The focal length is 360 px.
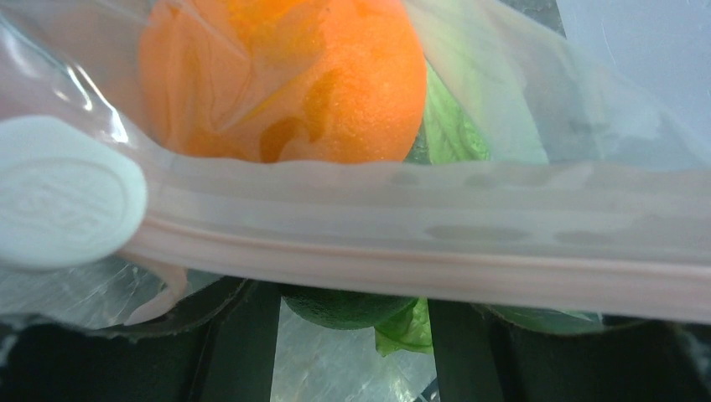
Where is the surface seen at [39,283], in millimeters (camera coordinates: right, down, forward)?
(-128, 32, 143)

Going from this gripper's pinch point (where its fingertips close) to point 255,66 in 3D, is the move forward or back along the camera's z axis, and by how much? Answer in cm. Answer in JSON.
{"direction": "back", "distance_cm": 2.9}

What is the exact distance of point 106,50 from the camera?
0.166 metres

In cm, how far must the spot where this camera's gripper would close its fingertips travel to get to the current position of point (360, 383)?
12.7

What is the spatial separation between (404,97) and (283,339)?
0.275ft

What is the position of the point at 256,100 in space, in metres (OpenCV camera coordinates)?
(-0.034, -0.033, 0.119)

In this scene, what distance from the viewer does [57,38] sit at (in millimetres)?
157

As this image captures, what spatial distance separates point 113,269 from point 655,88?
68.4cm

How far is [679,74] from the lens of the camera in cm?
50.5

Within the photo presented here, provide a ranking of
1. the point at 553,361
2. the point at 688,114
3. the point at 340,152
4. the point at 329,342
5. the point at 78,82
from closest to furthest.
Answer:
the point at 553,361, the point at 340,152, the point at 78,82, the point at 329,342, the point at 688,114

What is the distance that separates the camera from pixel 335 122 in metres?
0.111

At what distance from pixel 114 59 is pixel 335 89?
0.411ft

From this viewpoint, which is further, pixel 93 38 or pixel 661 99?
pixel 661 99

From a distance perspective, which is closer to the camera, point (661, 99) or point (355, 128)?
point (355, 128)

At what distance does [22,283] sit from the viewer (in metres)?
0.140

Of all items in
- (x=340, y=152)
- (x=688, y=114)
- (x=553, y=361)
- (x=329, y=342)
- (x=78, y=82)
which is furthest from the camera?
(x=688, y=114)

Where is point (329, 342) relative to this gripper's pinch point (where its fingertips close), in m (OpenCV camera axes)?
(-0.018, 0.067, 0.071)

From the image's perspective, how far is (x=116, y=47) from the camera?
6.64 inches

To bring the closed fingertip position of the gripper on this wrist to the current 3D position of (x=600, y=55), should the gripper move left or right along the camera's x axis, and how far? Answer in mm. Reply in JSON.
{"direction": "right", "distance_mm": 373}

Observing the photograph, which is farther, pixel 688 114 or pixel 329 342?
pixel 688 114

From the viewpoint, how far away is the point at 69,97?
6.15 inches

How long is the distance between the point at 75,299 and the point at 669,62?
701 mm

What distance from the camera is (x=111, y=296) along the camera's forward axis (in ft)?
0.515

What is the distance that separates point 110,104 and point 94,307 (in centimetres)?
9.0

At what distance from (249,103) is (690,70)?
635 mm

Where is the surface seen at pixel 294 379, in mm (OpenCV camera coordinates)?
(-14, 36, 74)

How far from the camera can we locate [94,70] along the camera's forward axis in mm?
163
